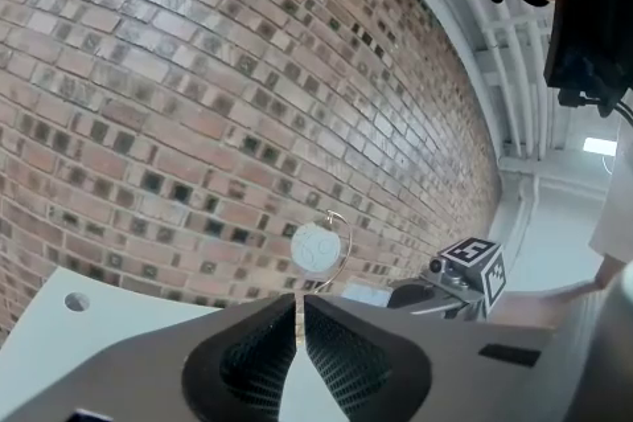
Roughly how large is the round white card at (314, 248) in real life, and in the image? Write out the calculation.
Physical span ≈ 13.3 cm
Edge pixels: (292, 238), (337, 259)
Span in pixels = sqrt((337 - 292)^2 + (259 - 238)^2) = 50 px
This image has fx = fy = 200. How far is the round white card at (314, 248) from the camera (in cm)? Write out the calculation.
Distance = focal length * physical span / span in pixels = 200 * 13.3 / 50 = 53.2 cm
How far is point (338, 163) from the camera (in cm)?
65.3
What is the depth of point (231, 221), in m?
0.532
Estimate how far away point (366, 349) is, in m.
0.056
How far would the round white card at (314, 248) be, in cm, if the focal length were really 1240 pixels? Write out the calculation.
Distance = focal length * physical span / span in pixels = 1240 * 13.3 / 50 = 329.8 cm
